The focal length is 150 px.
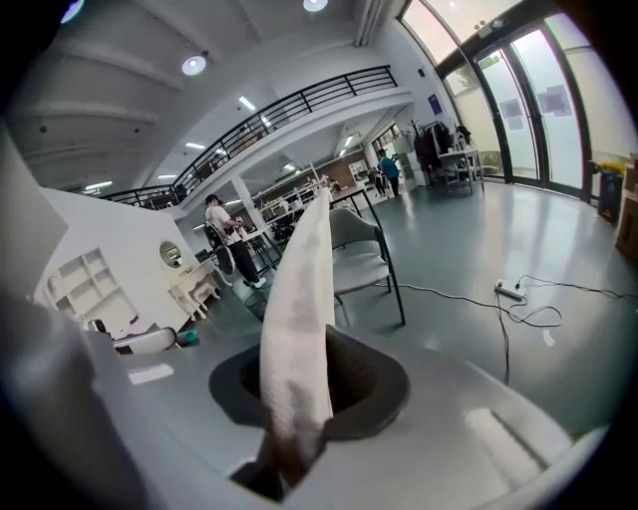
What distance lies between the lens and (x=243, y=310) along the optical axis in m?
1.865

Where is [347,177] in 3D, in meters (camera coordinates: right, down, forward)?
(1.241, -3.017, 5.791)

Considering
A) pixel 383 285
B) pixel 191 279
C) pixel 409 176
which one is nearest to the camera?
pixel 383 285

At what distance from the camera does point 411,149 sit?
3443 mm

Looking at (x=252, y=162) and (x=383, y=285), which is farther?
(x=252, y=162)

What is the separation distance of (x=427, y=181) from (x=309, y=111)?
3639 mm

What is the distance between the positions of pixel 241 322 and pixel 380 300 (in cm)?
158.1

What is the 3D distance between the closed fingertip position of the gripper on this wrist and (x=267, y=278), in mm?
2630

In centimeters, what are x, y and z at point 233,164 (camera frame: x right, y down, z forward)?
(-226.6, -234.4, 347.1)

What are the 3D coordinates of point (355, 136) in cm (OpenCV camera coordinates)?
(138.7, -415.2, 463.6)

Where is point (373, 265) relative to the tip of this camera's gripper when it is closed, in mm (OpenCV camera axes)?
(334, 32, 739)

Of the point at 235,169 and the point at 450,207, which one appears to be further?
the point at 235,169

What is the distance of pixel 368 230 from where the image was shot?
3.023 feet

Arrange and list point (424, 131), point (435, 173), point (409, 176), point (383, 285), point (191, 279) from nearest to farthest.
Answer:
1. point (383, 285)
2. point (191, 279)
3. point (424, 131)
4. point (435, 173)
5. point (409, 176)

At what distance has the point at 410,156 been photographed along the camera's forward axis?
136.90 inches

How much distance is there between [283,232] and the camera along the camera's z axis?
405.8 centimetres

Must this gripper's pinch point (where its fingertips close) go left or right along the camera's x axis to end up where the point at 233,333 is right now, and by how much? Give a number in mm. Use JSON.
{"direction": "left", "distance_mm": 953}

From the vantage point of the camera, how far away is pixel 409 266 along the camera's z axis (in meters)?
1.306

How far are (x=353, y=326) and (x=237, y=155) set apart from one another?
454.1cm

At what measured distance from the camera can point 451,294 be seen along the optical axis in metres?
0.829

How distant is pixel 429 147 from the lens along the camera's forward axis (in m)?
2.556

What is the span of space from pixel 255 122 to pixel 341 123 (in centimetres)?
230.4

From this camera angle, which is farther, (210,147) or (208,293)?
(210,147)

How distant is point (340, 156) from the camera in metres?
5.513

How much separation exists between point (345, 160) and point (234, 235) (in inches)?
212.72

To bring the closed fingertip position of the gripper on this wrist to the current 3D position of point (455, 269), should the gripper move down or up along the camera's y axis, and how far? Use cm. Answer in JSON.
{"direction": "down", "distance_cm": 10.0}

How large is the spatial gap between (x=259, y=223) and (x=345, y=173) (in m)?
4.011
